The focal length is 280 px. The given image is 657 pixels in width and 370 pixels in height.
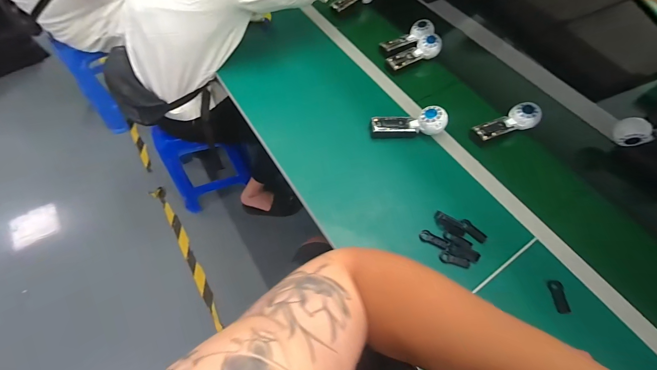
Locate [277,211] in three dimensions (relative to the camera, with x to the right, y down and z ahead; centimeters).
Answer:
(-23.6, 12.1, 130.5)

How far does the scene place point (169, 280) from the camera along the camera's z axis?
1224 millimetres

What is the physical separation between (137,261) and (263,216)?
54.2 cm

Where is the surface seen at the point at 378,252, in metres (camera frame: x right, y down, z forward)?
(0.058, 0.079, 0.326)

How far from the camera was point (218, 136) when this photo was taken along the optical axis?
3.779 ft

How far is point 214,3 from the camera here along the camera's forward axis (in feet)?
2.044

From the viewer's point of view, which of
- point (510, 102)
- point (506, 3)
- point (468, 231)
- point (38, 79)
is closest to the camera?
point (468, 231)

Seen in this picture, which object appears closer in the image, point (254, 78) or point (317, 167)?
point (317, 167)

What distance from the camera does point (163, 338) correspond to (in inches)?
45.32

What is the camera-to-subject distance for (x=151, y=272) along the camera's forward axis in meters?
1.200

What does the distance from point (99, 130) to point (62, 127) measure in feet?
0.661

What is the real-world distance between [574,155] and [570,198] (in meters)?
0.188

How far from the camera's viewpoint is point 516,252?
53.7cm

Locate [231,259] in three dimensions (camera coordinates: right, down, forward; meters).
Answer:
(-0.430, 0.330, 1.253)

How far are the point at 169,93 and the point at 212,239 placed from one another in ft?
2.375

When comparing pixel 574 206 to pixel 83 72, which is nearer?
pixel 574 206

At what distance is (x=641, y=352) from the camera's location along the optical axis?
45.0cm

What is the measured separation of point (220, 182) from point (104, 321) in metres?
0.680

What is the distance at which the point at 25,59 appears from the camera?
1.813m

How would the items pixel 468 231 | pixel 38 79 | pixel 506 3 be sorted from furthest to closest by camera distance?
1. pixel 38 79
2. pixel 506 3
3. pixel 468 231

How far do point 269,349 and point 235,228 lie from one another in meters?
1.181

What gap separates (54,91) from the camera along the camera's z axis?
6.335 ft

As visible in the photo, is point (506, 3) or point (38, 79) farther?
point (38, 79)
